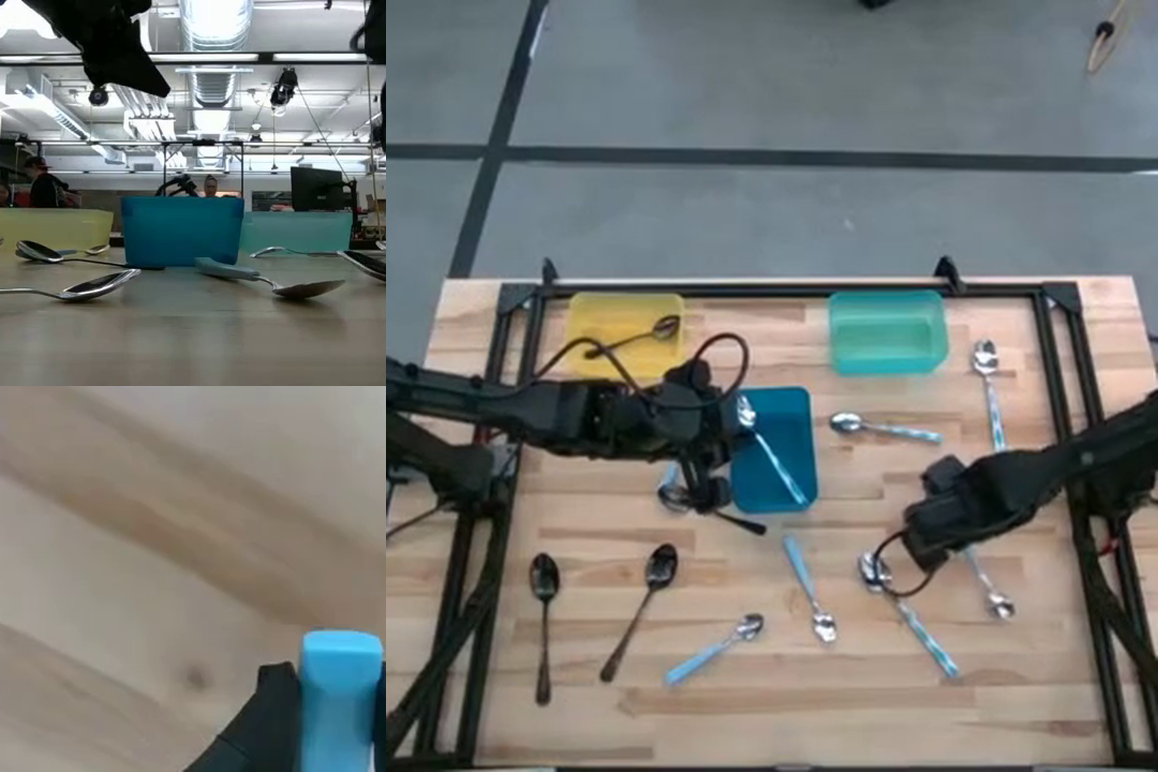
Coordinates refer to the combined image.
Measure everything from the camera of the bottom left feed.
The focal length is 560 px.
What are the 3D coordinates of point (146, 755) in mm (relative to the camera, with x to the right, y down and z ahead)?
(-12, 48, 154)

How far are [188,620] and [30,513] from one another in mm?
46

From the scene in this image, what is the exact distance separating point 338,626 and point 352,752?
40 millimetres

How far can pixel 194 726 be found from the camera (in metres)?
0.149

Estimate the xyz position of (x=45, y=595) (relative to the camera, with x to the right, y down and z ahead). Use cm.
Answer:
(-3.6, 0.4, 14.9)

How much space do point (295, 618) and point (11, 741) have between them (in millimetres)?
85

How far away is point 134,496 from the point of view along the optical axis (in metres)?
0.138

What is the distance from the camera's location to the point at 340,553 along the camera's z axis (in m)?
0.131

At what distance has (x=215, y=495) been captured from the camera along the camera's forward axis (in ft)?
0.441

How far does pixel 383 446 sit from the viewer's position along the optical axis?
0.124 m

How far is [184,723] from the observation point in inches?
5.87

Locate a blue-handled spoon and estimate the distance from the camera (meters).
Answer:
[338,745], 0.102 meters

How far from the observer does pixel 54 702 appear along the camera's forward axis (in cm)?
15.5

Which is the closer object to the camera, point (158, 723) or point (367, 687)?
point (367, 687)

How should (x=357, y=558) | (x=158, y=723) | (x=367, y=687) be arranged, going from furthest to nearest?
(x=158, y=723) → (x=357, y=558) → (x=367, y=687)

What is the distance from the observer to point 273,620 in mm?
138

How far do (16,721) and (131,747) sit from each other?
3.1 centimetres

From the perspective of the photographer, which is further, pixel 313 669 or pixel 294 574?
pixel 294 574
